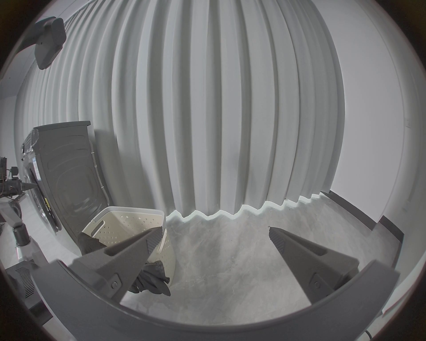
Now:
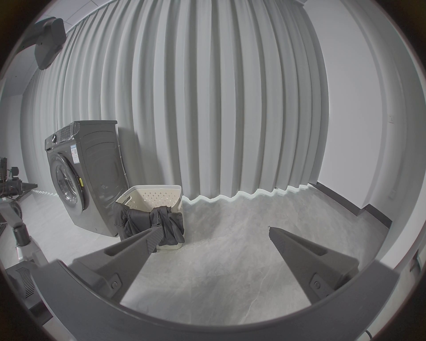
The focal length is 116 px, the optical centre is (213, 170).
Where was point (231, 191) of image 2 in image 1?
[234, 206]
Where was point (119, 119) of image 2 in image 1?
[96, 120]
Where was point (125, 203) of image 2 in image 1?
[96, 231]
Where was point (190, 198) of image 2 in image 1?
[183, 215]
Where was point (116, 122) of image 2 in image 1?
[88, 123]
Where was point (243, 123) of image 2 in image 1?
[250, 121]
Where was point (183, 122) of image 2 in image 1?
[171, 119]
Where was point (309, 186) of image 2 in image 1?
[321, 195]
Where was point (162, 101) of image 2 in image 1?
[144, 93]
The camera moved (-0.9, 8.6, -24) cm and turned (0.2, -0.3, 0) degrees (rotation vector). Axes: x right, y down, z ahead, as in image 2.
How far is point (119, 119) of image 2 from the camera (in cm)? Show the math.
Same point in image 1: (96, 120)
Lens distortion: too large to triangulate
Depth ~ 80.9 cm
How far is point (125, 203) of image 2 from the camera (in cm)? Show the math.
Same point in image 1: (96, 231)
Lens distortion: too large to triangulate
Depth ~ 60.7 cm
